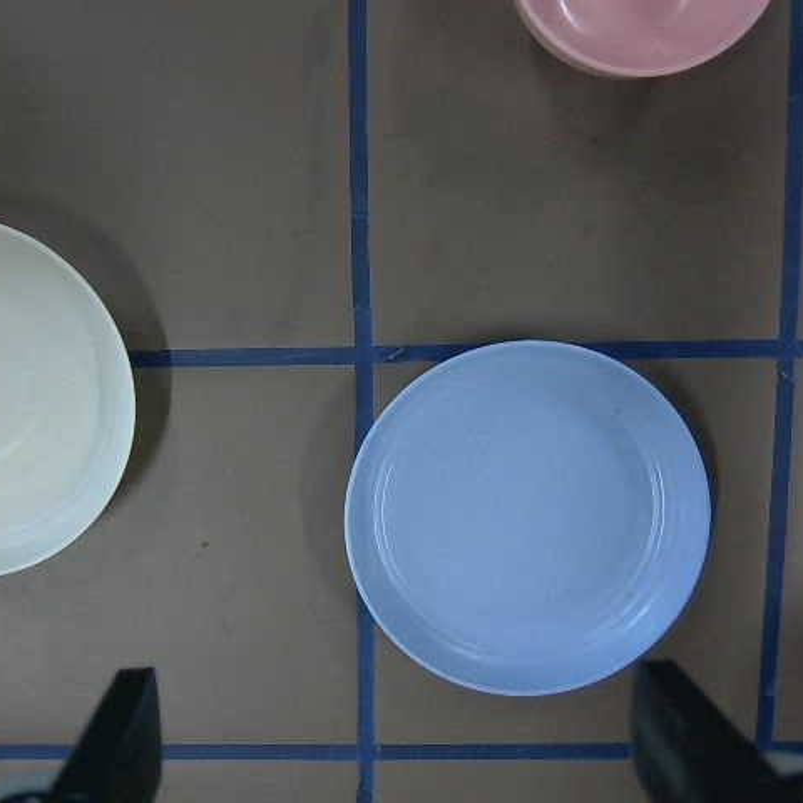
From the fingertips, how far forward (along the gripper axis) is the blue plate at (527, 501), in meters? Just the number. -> 0.288
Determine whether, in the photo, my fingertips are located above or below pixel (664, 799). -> above
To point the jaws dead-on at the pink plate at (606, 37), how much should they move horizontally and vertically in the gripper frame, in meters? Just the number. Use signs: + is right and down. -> 0.133, -0.229
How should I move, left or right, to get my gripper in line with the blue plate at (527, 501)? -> right
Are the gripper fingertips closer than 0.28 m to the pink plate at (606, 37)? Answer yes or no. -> no
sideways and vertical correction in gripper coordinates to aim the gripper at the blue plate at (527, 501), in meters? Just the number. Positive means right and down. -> 0.100, 0.026
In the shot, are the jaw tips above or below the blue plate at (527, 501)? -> below
